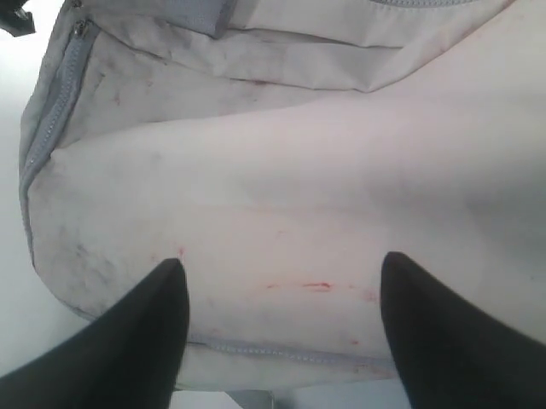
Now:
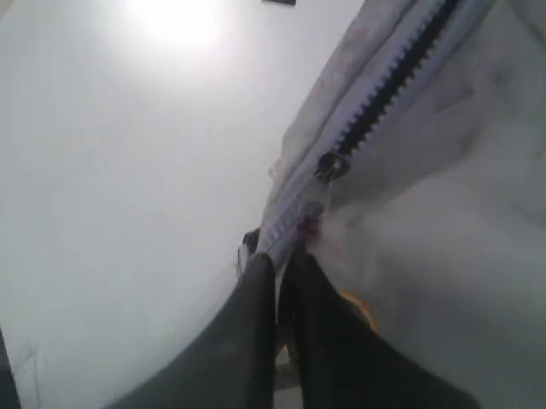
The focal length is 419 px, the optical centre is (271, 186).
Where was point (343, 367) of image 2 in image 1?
on the gripper
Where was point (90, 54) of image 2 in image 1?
out of view
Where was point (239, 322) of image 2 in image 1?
on the gripper
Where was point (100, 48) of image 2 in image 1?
out of view
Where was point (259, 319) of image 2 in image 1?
on the gripper
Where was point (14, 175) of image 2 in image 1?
out of view
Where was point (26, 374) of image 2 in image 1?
out of view
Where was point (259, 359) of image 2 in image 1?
on the gripper
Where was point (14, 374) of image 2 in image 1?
out of view
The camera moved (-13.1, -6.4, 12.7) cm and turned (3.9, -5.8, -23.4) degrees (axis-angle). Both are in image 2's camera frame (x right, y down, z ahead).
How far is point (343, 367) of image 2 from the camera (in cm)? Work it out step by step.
Match in image 1: it moves with the camera, so can't triangulate
Estimated depth: about 6.7 cm
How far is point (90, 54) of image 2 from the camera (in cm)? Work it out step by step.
Match in image 1: out of view, so can't triangulate
Estimated depth: about 56.6 cm
